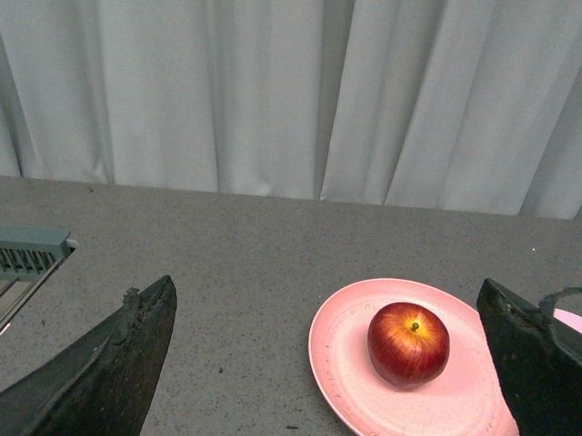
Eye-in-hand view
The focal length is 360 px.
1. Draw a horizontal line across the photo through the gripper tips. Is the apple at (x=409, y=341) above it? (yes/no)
No.
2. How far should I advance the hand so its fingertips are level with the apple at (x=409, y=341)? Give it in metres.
0.165 m.
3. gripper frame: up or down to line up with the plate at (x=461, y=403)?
Down.
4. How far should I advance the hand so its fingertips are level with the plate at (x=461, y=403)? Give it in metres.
0.147 m.
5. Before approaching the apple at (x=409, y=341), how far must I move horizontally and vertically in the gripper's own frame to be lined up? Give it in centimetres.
10.5 cm to the right, then 20.4 cm down.
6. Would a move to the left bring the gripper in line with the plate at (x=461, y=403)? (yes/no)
No.
